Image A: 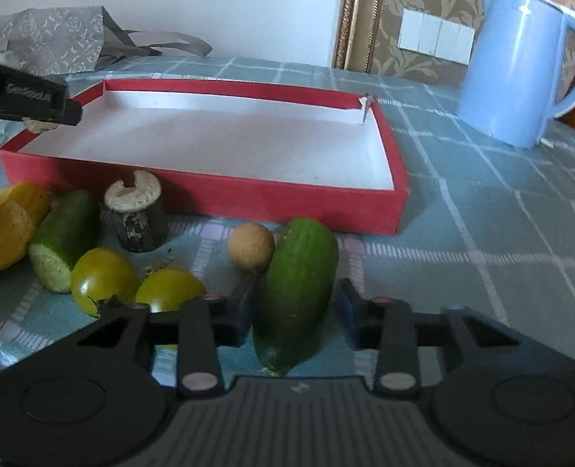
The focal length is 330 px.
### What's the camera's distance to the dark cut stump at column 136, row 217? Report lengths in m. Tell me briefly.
The camera is 0.170 m from the dark cut stump at column 136, row 217.

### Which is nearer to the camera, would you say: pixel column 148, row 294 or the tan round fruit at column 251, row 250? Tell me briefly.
Should be pixel column 148, row 294.

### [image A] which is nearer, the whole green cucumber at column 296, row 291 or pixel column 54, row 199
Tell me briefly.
The whole green cucumber at column 296, row 291.

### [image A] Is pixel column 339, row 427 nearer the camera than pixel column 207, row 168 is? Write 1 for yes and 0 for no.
1

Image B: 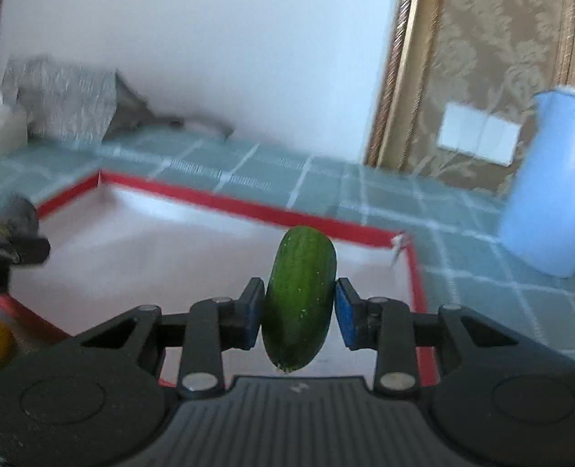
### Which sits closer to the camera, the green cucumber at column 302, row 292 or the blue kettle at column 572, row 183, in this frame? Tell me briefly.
The green cucumber is closer to the camera.

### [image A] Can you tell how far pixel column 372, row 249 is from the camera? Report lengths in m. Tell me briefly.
0.209 m or so.

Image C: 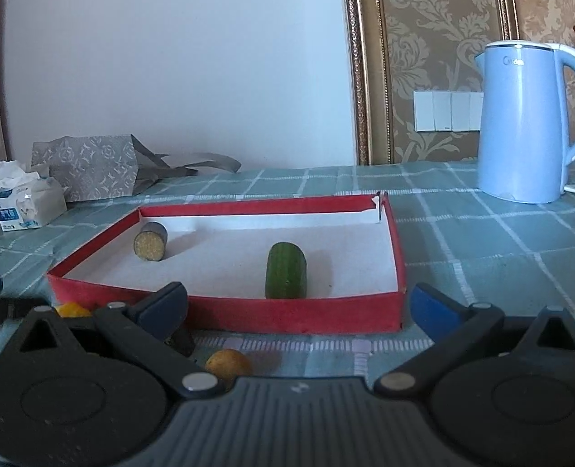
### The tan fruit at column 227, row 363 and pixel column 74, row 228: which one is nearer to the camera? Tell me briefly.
the tan fruit at column 227, row 363

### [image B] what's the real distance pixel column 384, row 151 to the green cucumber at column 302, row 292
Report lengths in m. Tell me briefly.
They're about 0.544 m apart.

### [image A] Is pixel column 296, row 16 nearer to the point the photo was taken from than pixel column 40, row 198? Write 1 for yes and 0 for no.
0

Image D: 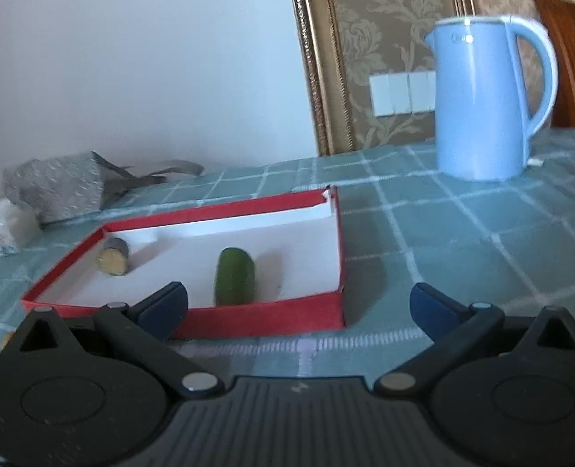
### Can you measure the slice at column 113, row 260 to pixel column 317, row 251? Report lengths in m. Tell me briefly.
Estimated: 0.220 m.

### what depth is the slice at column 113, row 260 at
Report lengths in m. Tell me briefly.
Depth: 0.336 m.

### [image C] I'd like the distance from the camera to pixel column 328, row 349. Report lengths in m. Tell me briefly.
It's about 0.215 m away.

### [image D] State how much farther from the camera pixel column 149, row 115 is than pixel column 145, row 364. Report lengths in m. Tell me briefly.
by 0.739 m

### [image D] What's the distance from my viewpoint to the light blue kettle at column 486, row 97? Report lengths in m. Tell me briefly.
About 0.375 m.

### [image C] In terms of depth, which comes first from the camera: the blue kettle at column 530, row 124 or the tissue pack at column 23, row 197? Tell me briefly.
That would be the blue kettle.

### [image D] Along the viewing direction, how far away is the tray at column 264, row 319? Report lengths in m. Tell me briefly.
I'd estimate 0.221 m.

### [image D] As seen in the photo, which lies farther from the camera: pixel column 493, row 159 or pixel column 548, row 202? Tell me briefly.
Pixel column 493, row 159 is further.

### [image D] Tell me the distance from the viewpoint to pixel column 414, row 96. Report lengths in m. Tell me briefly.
The camera is 0.660 m from pixel column 414, row 96.

